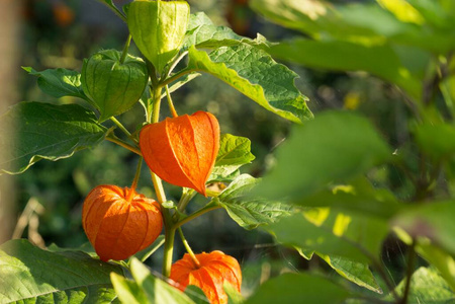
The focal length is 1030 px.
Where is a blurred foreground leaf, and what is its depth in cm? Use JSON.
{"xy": [324, 155], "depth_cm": 42.2}
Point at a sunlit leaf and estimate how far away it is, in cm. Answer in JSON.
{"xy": [254, 78], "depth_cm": 66.4}
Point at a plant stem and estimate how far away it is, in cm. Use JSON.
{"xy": [160, 188], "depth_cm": 73.4}
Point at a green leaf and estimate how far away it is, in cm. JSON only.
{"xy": [350, 59], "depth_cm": 43.8}
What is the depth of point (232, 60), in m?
0.682
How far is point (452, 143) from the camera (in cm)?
43.1
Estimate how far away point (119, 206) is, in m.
0.692
